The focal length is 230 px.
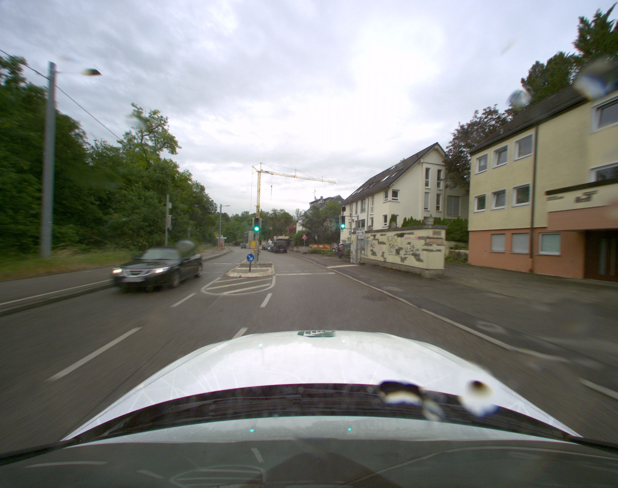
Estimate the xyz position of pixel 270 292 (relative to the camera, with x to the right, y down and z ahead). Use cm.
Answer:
(-137, 157, 739)

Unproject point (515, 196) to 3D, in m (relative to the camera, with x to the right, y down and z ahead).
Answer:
(11.69, -2.63, 13.39)

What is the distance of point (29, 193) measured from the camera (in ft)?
37.0

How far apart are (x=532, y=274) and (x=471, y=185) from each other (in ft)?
25.1

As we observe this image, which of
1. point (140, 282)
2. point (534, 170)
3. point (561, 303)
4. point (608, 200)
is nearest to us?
point (561, 303)

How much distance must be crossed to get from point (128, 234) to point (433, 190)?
98.9 feet

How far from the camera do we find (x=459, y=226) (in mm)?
20079

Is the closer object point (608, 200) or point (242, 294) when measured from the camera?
point (242, 294)

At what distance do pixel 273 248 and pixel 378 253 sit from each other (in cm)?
3033

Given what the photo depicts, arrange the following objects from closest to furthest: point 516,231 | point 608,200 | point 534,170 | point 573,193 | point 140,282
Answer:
point 140,282 < point 608,200 < point 573,193 < point 534,170 < point 516,231

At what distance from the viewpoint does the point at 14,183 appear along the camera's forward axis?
9.32 meters

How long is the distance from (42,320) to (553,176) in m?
19.1

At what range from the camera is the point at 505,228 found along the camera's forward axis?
13.9 meters

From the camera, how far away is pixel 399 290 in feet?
23.8

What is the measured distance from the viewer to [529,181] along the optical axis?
12533 mm

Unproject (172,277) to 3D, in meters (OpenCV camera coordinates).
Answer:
(-4.90, 1.22, 8.07)

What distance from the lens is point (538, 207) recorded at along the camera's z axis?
12.0m

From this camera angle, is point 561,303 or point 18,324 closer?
point 18,324

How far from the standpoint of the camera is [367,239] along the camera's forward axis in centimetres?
1599

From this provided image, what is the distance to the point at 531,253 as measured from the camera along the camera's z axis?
12.2m

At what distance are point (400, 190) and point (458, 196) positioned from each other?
312 inches

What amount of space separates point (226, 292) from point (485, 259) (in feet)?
53.0

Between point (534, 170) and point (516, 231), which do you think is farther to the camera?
point (516, 231)
